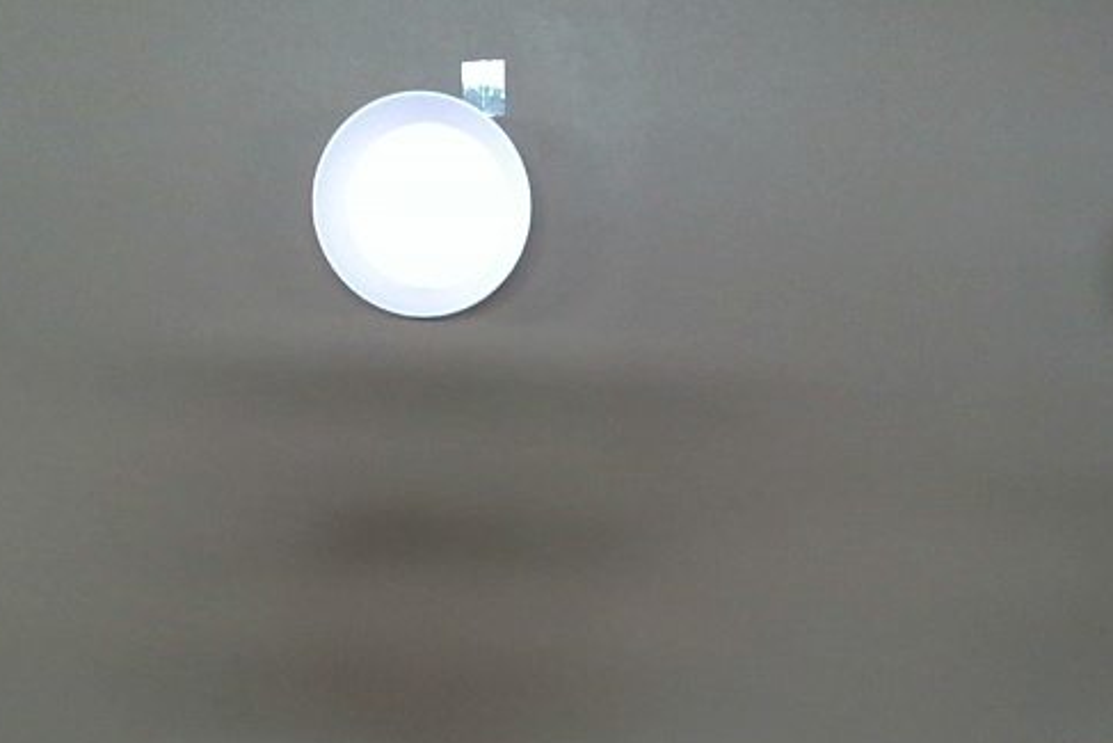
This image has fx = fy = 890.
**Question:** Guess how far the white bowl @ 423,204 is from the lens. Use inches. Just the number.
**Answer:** 20.4

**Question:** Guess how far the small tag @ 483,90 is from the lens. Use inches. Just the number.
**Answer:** 19.8

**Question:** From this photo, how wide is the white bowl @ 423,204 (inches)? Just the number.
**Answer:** 5.0

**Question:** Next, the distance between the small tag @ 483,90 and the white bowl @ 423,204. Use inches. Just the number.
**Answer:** 2.8

